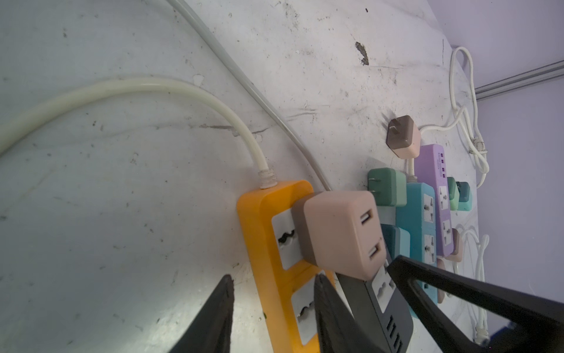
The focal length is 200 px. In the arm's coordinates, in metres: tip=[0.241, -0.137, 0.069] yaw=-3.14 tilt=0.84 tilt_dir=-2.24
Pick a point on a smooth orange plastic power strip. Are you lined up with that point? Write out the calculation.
Smooth orange plastic power strip: at (279, 282)
Where the gripper would land if lowered vertically: (230, 263)
Error right in the image ≈ 0.019 m
Error up in the image ≈ -0.008 m
Image right, in the arm's axes = (cos(yaw), sin(yaw)) = (cos(-3.14), sin(-3.14)) = (-1.000, -0.002)
Image up, in the arm's axes = (-sin(yaw), cos(yaw)) = (0.002, -1.000)
Move = error right × image right + error up × image up = 0.019 × (-1.000, -0.002) + (-0.008) × (0.002, -1.000) = (-0.019, 0.008) m
Goal = tip + move = (0.241, -0.137) + (-0.019, 0.008) = (0.222, -0.129) m
Length of the move = √((-0.019)² + 0.008²) = 0.021 m
Lined up (within 0.02 m)? 0.021 ≥ 0.02, so no
